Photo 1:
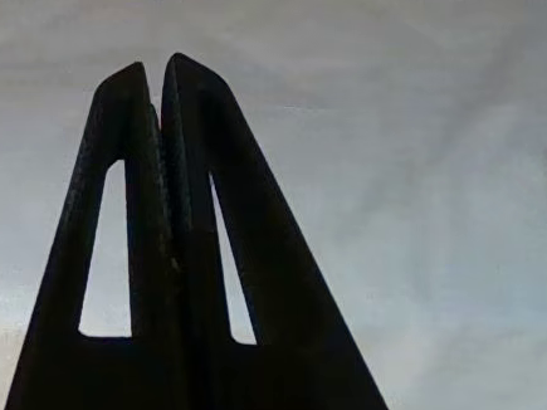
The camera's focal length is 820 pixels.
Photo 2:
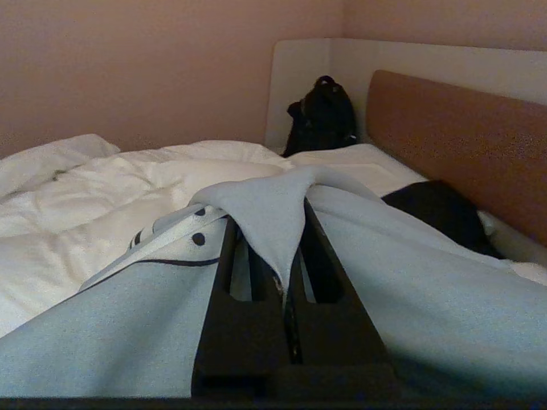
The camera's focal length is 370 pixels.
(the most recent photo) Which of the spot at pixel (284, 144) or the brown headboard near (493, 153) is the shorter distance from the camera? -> The brown headboard near (493, 153) sits closer.
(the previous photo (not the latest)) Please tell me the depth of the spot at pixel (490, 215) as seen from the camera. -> Depth: 52.8 centimetres.
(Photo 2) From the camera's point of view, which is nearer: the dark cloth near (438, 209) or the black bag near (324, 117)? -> the dark cloth
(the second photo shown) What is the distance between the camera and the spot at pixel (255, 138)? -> Approximately 227.3 centimetres.
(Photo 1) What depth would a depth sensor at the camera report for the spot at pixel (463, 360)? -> The spot at pixel (463, 360) sits about 49.2 centimetres away.
